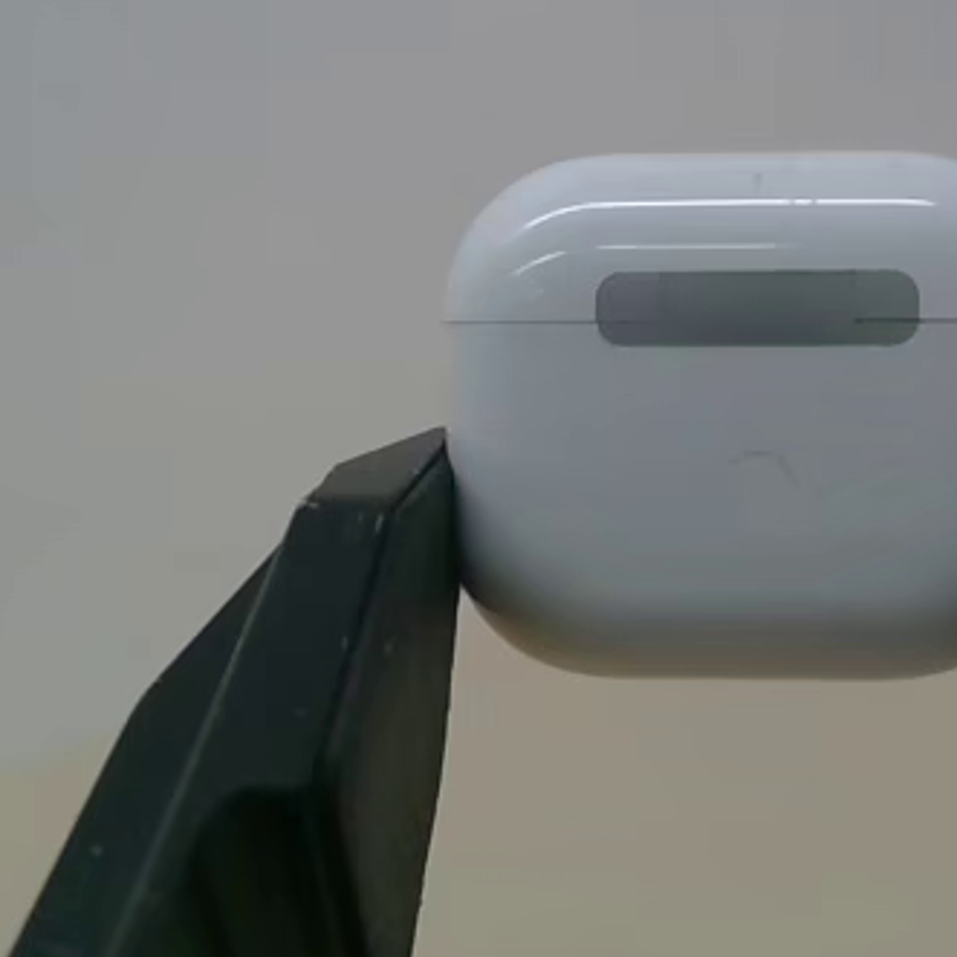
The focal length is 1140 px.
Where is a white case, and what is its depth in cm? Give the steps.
Location: (756, 412)
Edges: (756, 157), (756, 672)
Apparent size = 672 - 157 = 515 px
Real size ≈ 4.1 cm
Depth = focal length * real size / apparent size = 1140 * 4.1 / 515 = 9.1 cm
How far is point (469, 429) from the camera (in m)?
0.09
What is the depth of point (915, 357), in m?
0.09
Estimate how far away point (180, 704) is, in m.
0.06
